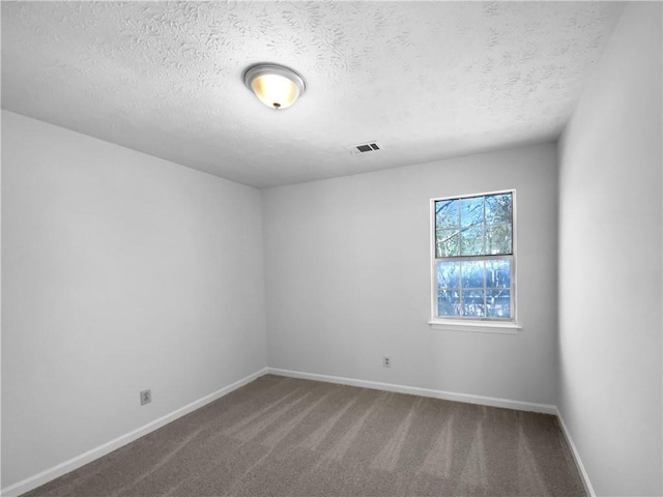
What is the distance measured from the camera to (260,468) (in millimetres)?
2355

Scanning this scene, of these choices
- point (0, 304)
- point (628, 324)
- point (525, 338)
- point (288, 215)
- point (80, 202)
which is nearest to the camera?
point (628, 324)

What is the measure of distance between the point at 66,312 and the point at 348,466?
244cm

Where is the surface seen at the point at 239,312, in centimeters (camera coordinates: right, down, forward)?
(-118, 82, 407)

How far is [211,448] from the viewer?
2.62 metres

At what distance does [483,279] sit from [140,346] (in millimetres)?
3479

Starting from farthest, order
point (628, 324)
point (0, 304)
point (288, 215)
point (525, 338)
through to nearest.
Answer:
1. point (288, 215)
2. point (525, 338)
3. point (0, 304)
4. point (628, 324)

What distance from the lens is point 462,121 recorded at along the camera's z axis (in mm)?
2486

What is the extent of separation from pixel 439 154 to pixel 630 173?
207cm

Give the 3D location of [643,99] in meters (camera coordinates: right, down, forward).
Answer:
(1.20, -0.57, 1.21)

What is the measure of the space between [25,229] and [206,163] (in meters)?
1.60

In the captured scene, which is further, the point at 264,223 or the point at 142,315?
the point at 264,223

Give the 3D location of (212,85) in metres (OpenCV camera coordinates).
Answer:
(-0.71, -0.98, 1.90)

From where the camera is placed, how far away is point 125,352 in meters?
2.79

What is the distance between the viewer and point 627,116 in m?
1.36

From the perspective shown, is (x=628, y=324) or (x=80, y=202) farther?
(x=80, y=202)

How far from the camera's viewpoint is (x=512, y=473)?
222 centimetres

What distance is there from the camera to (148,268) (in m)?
3.03

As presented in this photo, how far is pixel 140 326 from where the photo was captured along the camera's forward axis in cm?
293

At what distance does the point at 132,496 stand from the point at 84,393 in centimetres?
89

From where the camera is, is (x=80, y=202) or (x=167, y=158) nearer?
(x=80, y=202)

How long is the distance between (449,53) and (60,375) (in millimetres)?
3365

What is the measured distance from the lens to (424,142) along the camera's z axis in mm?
2910
